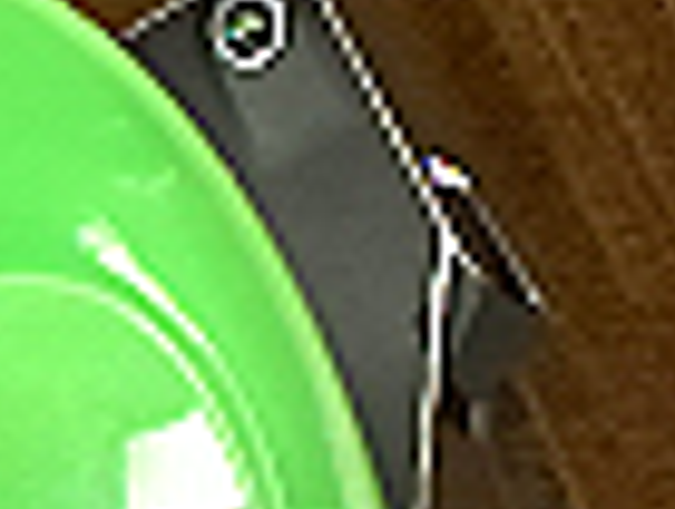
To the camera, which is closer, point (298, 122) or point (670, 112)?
point (298, 122)

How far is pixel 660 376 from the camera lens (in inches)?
33.10

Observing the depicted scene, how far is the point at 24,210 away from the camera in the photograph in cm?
17.4

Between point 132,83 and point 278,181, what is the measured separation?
1.511 feet

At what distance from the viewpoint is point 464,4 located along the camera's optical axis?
2.799 ft

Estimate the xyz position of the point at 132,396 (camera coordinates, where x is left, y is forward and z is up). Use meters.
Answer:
(0.042, 0.178, -0.029)

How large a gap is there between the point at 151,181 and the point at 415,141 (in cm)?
44.9

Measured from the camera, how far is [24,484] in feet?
0.577

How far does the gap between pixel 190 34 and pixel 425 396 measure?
0.294 metres

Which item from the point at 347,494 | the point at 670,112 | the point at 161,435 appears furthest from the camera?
the point at 670,112

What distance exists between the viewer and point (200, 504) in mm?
174

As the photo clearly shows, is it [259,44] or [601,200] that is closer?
[259,44]

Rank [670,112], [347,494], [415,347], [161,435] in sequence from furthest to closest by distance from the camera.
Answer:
1. [670,112]
2. [415,347]
3. [161,435]
4. [347,494]

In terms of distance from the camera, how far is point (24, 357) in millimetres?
180

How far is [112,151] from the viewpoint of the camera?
0.516 ft

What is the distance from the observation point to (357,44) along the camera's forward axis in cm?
60.7

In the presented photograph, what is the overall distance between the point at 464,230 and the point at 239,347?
440mm

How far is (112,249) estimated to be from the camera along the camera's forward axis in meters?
0.174

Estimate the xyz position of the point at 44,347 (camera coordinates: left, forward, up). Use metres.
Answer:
(0.061, 0.180, -0.020)

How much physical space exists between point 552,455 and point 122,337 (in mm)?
744

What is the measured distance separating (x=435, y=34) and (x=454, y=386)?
1.281 feet

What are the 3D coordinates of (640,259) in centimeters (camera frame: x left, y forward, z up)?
(-25.7, 83.7, -0.2)
